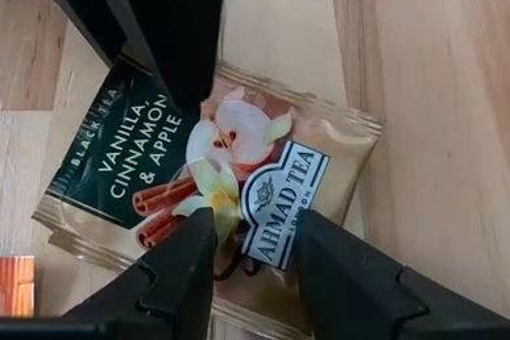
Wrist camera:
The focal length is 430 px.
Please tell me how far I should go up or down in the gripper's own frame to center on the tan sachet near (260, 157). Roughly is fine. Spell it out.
Two centimetres up
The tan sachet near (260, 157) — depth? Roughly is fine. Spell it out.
Eleven centimetres
